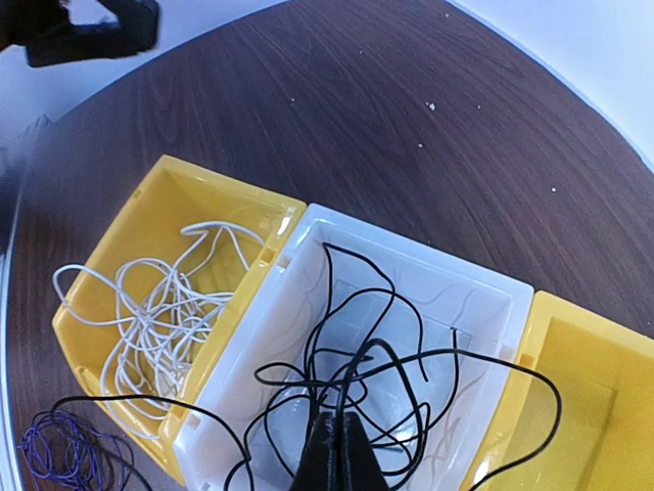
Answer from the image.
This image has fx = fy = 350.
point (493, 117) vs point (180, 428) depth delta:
0.159 metres
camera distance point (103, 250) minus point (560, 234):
-0.041 metres
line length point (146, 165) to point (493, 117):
0.359 metres
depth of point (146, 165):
0.333 metres
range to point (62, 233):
0.312 metres
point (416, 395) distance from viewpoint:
0.196 metres
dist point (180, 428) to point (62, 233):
0.309 metres
